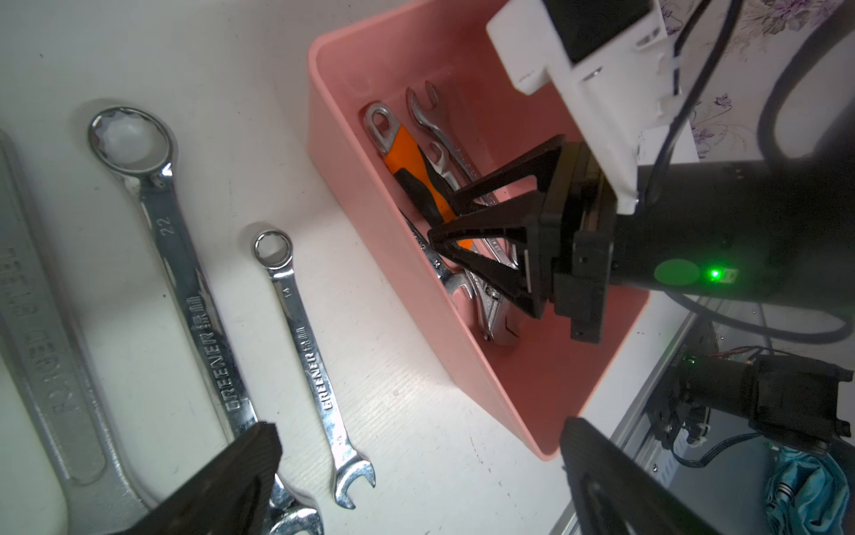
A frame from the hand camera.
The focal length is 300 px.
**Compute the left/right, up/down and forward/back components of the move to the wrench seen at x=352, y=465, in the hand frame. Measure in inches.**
left by 1.9 inches; down by 4.5 inches; forward by 2.3 inches

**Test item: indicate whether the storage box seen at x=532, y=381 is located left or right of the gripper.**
right

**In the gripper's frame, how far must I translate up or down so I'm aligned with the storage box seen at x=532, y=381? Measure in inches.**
down by 3.3 inches

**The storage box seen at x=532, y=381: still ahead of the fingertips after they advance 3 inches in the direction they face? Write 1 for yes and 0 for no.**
1

